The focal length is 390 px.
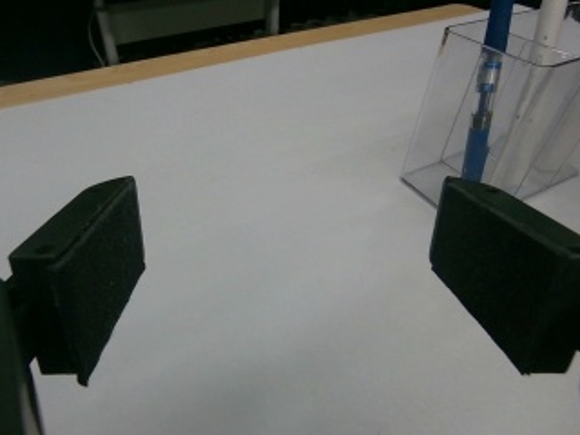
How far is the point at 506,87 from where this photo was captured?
201 millimetres

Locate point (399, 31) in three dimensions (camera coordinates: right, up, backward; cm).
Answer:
(14.0, 24.0, -51.8)

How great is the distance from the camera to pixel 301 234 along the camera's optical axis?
244 mm

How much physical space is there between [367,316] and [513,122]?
12.3 cm

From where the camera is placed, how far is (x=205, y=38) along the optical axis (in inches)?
85.83

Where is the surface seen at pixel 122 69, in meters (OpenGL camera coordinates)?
(-0.199, 0.175, -0.450)

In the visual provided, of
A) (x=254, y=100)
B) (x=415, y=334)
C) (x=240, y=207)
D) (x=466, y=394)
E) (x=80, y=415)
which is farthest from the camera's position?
(x=254, y=100)

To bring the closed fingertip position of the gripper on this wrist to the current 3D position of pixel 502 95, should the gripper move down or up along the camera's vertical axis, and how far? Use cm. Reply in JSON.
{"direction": "up", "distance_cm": 6.3}

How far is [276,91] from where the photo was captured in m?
0.382

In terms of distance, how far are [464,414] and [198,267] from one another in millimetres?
146

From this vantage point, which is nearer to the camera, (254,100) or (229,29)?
(254,100)

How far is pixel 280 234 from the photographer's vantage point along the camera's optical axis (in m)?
0.243

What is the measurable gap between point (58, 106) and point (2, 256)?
185 mm

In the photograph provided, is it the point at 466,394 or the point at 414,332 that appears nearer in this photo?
the point at 466,394

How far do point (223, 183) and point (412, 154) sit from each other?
13.0 centimetres

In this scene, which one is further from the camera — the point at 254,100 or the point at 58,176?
the point at 254,100

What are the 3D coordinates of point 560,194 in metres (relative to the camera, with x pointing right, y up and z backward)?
(0.187, 0.016, -0.287)

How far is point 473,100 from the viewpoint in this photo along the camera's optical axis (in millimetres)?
218

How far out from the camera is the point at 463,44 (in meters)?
0.212

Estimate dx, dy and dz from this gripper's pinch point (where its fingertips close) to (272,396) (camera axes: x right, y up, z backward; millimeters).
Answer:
(-9, -76, -60)

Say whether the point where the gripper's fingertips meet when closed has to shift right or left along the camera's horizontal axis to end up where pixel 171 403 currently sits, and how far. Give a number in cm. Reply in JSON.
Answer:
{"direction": "left", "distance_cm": 5.2}

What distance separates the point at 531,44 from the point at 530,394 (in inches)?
7.02

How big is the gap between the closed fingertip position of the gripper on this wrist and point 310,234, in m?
0.133

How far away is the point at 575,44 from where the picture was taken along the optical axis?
0.280 m

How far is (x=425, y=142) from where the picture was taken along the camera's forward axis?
0.841 feet

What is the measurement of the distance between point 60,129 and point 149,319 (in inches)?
8.41

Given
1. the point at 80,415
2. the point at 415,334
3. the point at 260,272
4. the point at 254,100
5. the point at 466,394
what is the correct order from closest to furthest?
the point at 80,415, the point at 466,394, the point at 415,334, the point at 260,272, the point at 254,100
